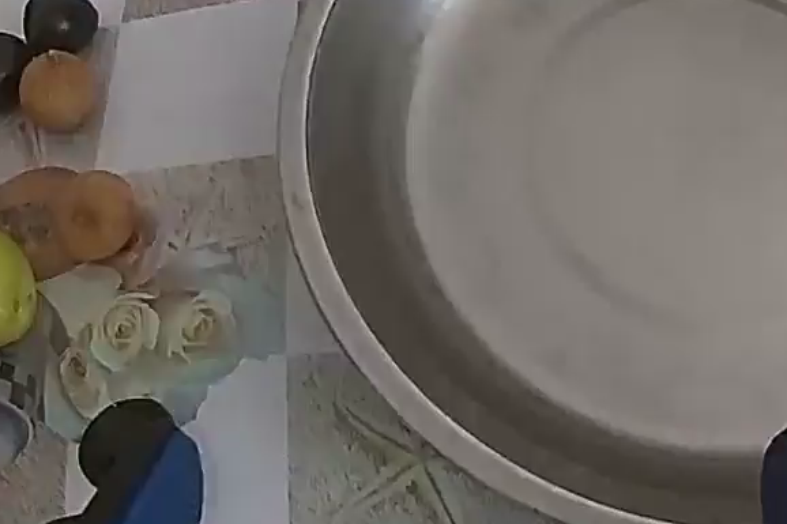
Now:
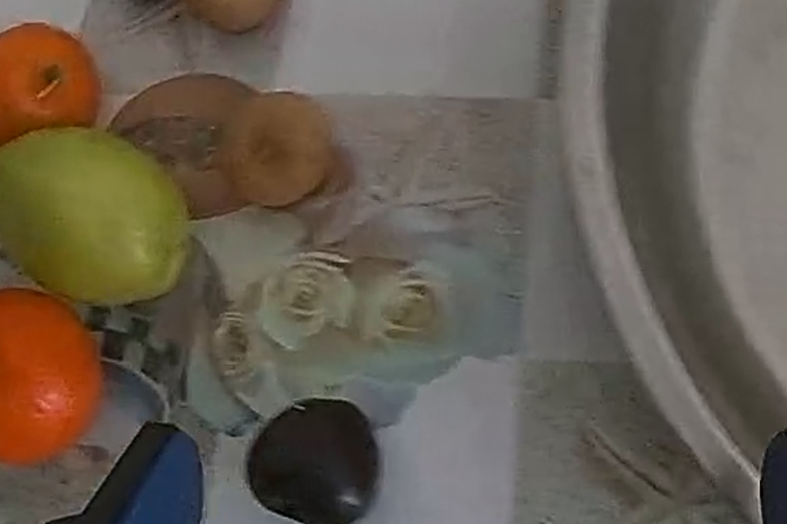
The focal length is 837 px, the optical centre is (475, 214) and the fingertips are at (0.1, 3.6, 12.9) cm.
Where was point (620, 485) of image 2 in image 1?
[371, 448]
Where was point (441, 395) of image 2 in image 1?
[227, 391]
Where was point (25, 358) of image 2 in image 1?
out of view
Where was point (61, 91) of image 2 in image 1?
out of view
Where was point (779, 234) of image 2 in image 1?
[491, 236]
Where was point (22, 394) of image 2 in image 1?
out of view
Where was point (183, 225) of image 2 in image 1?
[29, 283]
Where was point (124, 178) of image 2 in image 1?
out of view
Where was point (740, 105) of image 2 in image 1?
[449, 136]
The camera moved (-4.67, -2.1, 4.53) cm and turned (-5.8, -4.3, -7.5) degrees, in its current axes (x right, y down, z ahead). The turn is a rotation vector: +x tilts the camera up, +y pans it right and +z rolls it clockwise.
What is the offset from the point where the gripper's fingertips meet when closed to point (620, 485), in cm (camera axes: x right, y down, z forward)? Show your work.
In image 1: (371, 448)
Lens distortion: small
Without the rotation = (371, 448) rotated by (5.8, 4.3, 7.5) degrees = (412, 347)
Parallax in x = 412 - 620 = -208 px
Pixels from centre = 412 - 475 = -63 px
Depth = (focal length × move right - pixels from centre × move ahead) / parallax = (837 × (-4.67) - (-63) × 4.53) / (-208) = (-3908.79 - (-285.39)) / (-208) = -3623.4 / (-208) = 17.4 cm
Right of the camera ≈ 3.2 cm
Down from the camera ≈ 5.9 cm
From the fingertips = (right, down, depth) - fingertips = (3.2, 5.9, 17.4) - (0.1, 3.6, 12.9) = (3.1, 2.3, 4.5) cm
Is that point where the fingertips would close? no
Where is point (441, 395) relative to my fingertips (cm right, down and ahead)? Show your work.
In image 1: (227, 391)
Lens distortion: too large to triangulate
Depth by eye ≈ 17.5 cm
Right of the camera = (x - centre x) × depth / focal length = (441 - 475) × 17.5 / 837 = -0.7 cm
Down from the camera = (y - centre y) × depth / focal length = (395 - 214) × 17.5 / 837 = 3.8 cm
From the fingertips = (right, down, depth) - fingertips = (-0.7, 3.8, 17.5) - (0.1, 3.6, 12.9) = (-0.8, 0.2, 4.6) cm
Is that point where the fingertips would close? no
